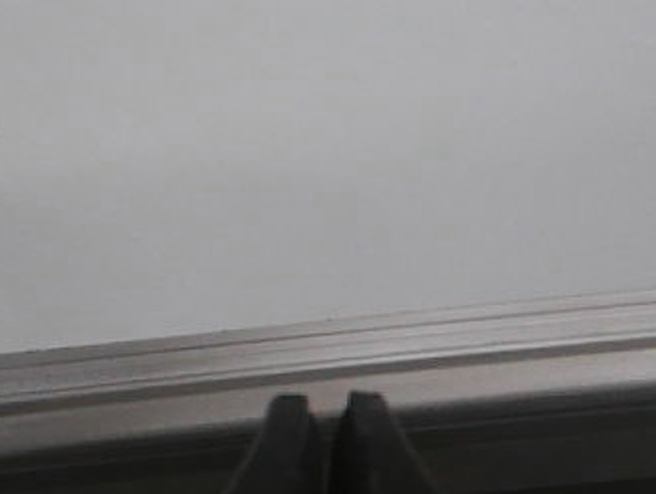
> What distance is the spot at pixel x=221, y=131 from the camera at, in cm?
19.5 cm
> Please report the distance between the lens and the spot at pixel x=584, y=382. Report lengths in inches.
7.1 in
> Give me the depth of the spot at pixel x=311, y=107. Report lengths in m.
0.196 m
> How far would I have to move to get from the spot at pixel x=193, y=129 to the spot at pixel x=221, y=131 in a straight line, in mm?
6 mm
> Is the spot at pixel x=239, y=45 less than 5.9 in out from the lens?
no
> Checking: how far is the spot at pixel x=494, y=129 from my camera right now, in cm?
19.6 cm
